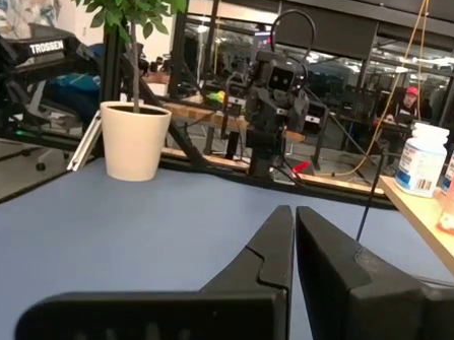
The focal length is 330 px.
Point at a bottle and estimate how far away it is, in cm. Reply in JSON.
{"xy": [424, 152], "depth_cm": 37.9}
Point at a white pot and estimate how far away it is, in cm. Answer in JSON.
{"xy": [134, 132], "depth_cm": 61.7}
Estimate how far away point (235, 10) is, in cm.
425.1
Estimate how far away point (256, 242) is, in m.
0.080
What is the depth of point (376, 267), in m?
0.066
